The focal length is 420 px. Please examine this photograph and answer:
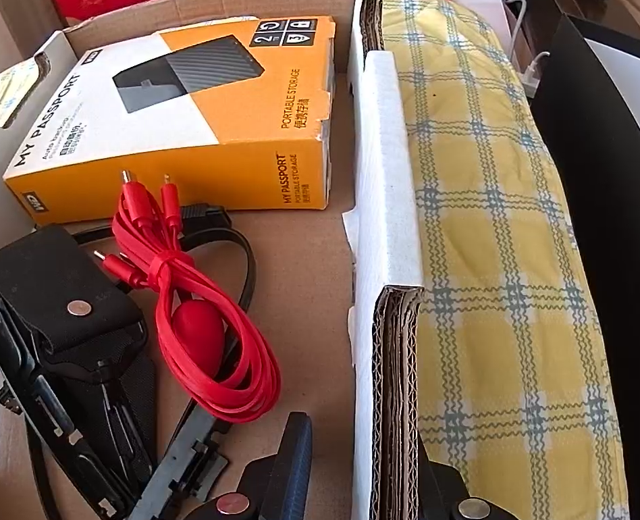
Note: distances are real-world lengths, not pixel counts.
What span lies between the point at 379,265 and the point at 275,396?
0.054m

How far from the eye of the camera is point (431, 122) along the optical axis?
0.641 ft

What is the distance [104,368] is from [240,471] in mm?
55

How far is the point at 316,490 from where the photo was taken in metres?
0.115

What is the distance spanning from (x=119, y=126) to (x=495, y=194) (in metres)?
0.159

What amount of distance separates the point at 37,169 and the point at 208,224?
0.260 feet

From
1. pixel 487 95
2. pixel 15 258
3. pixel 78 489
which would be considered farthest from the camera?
pixel 487 95

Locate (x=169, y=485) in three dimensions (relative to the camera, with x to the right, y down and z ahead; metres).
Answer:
(-0.048, 0.066, 0.107)

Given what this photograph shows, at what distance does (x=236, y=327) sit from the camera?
0.121 m

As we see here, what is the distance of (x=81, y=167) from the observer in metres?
0.141

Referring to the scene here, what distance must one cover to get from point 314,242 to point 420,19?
0.201m

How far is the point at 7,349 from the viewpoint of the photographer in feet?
0.362

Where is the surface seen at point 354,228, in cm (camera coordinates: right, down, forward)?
(1.3, -1.2, 16.1)

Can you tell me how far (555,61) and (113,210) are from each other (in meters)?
0.277

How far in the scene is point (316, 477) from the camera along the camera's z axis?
0.383 ft

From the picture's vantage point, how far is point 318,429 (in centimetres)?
12.5

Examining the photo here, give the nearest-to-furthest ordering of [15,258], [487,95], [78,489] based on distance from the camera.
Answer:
[78,489] < [15,258] < [487,95]

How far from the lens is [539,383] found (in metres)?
0.128

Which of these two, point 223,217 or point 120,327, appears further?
point 223,217

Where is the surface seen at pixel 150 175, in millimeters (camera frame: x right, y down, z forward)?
(-65, -33, 148)

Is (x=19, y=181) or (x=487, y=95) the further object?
(x=487, y=95)

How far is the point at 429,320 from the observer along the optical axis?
14.4cm

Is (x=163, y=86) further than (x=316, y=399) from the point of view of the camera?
Yes
